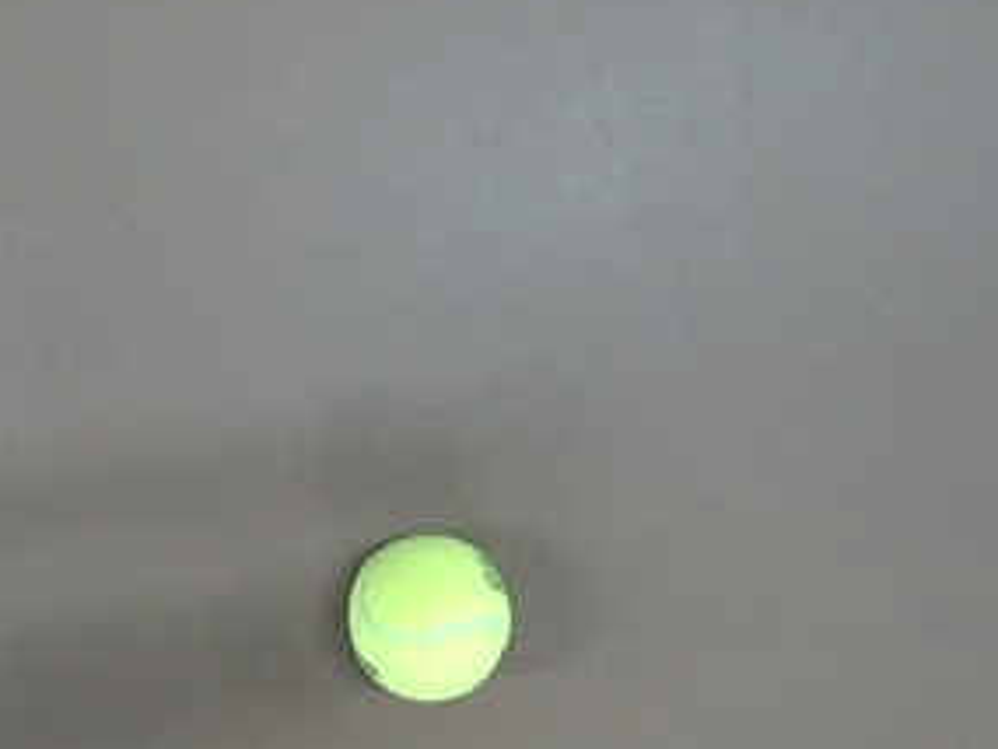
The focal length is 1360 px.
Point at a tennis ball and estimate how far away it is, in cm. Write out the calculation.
Location: (428, 607)
Opposite edges: (428, 537), (428, 701)
Apparent size = 701 - 537 = 164 px
Actual size: about 6.5 cm
Depth = focal length * actual size / apparent size = 1360 * 6.5 / 164 = 53.9 cm
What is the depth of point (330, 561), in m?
0.59
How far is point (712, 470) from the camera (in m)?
0.59
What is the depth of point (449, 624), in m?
0.54
